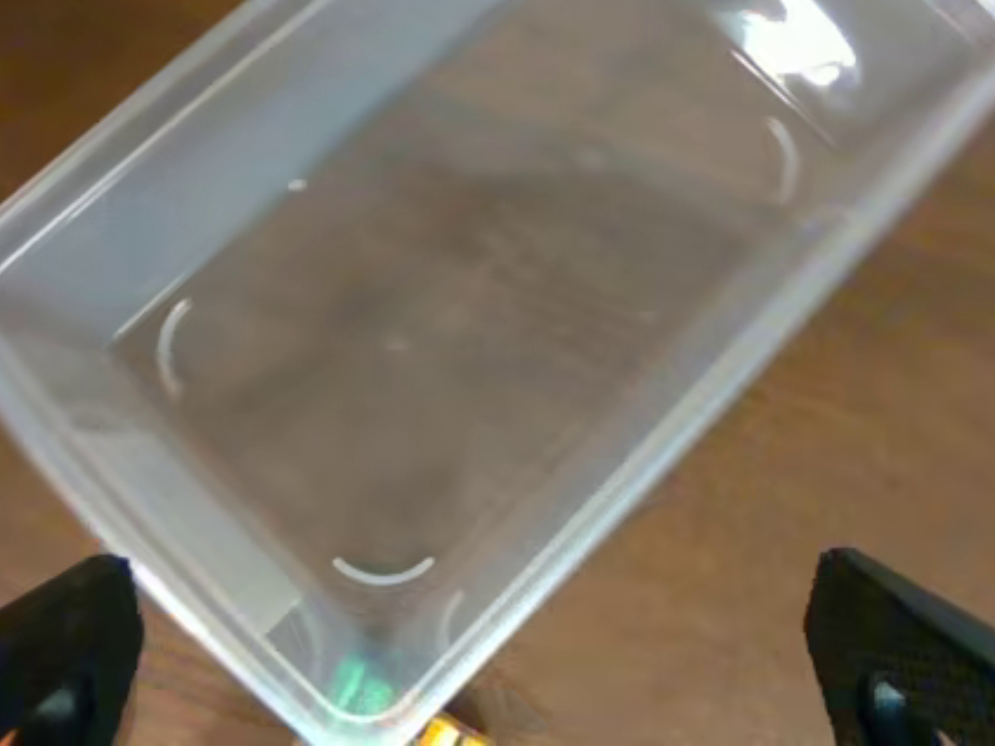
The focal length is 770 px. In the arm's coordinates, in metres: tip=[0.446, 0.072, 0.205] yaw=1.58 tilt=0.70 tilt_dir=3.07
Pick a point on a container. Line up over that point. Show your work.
Container: pixel (369, 308)
Spot straight below the gripper: (440, 535)
Error right in the picture ≈ -0.031 m
Error up in the picture ≈ 0.091 m
Picture right, in the arm's axes = (cos(yaw), sin(yaw)) = (cos(1.58), sin(1.58)) = (-0.009, 1.000)
Picture up, in the arm's axes = (-sin(yaw), cos(yaw)) = (-1.000, -0.009)
Move = error right · picture right + error up · picture up = -0.031 · (-0.009, 1.000) + 0.091 · (-1.000, -0.009) = (-0.091, -0.032) m
Goal = tip + move = (0.446, 0.072) + (-0.091, -0.032) = (0.355, 0.040) m
Distance to move = √((-0.091)² + (-0.032)²) = 0.096 m
Already lined up (within 0.02 m)? 0.096 ≥ 0.02, so no
